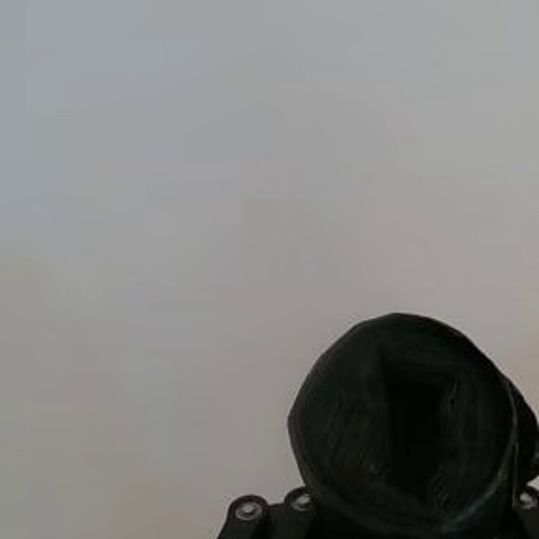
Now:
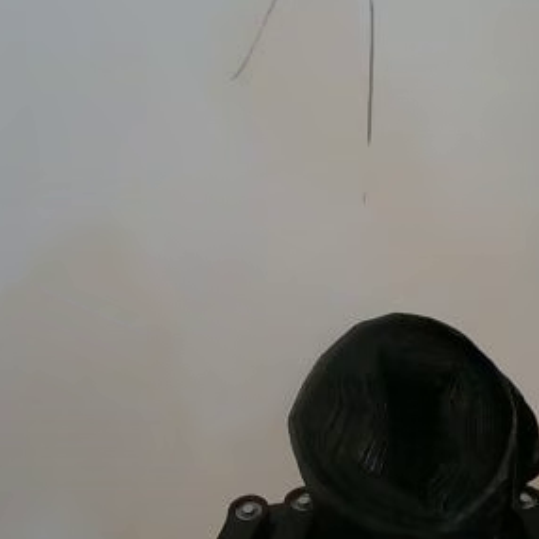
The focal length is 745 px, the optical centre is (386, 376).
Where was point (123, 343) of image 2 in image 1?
out of view
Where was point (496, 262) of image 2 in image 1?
out of view
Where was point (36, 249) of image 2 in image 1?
[525, 191]
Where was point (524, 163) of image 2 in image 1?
out of view
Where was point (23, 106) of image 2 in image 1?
[535, 109]
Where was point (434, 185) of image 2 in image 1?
out of view
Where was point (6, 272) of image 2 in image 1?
[510, 202]
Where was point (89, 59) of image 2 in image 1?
out of view
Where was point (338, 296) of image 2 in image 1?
out of view
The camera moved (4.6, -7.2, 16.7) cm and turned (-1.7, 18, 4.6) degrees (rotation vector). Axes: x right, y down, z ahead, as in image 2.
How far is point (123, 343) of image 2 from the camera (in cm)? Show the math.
Match in image 1: out of view, so can't triangulate
Estimated depth ~ 26.1 cm
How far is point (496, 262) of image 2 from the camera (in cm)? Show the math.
Match in image 1: out of view, so can't triangulate
Estimated depth ~ 49.1 cm
